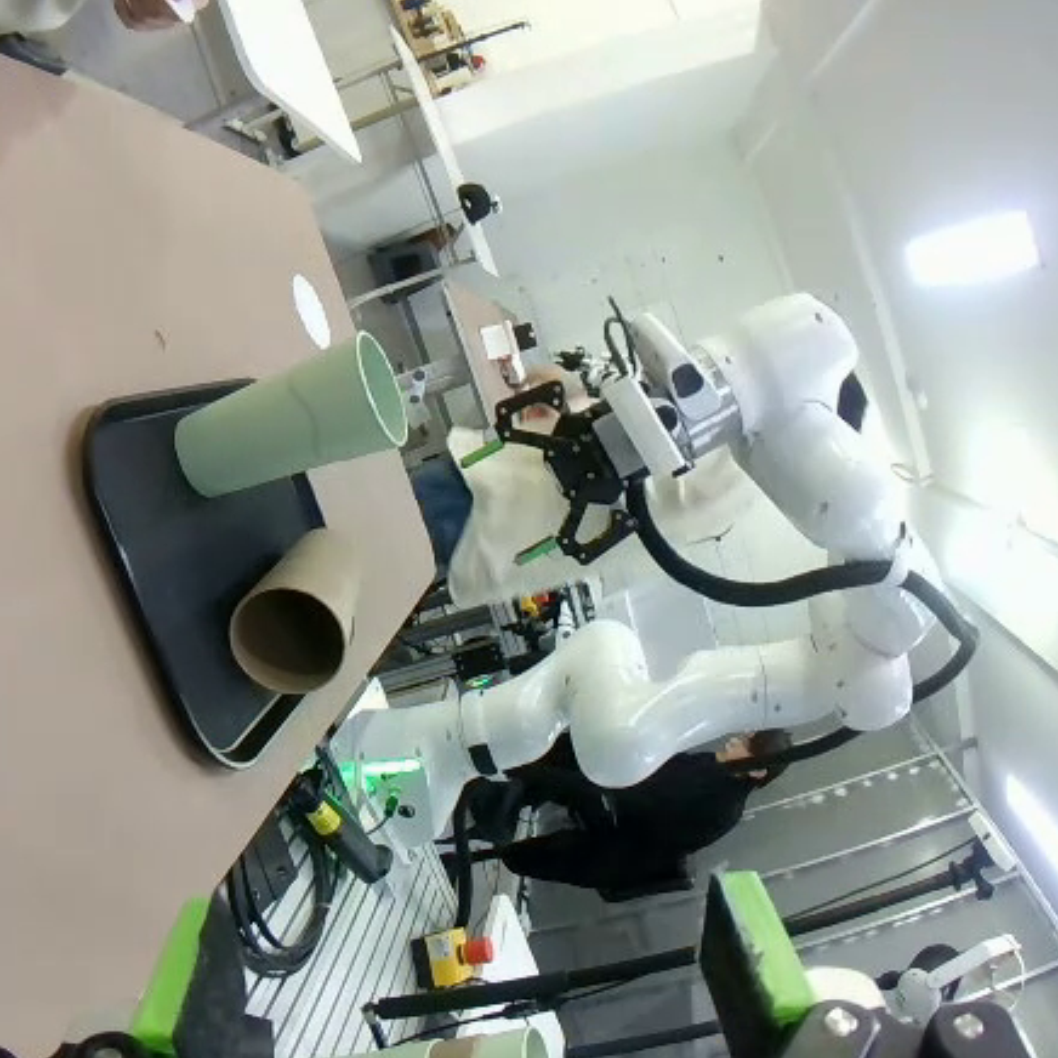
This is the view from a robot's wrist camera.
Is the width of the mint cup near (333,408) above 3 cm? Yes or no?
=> Yes.
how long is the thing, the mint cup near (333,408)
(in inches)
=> Around 6.8 in long.
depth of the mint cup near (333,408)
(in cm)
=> Maybe 58.3 cm.
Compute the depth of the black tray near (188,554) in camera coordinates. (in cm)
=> Depth: 61.0 cm.
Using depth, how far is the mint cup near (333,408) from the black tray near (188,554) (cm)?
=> Straight line: 14.7 cm.
